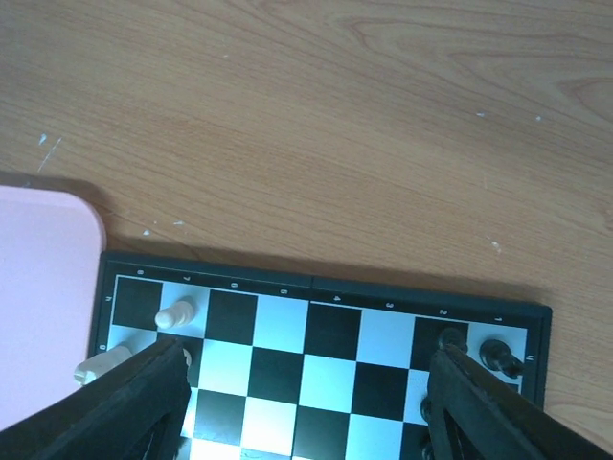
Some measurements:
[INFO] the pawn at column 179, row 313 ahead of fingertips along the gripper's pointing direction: 11cm.
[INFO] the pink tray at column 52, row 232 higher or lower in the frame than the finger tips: Higher.
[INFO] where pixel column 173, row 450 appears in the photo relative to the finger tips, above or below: Below.
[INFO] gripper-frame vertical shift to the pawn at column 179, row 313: Down: 7cm.
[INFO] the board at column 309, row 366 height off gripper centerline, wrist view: Down: 10cm.
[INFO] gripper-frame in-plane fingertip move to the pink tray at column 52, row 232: Left: 19cm; down: 5cm.
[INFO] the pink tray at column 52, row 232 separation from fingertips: 25cm.
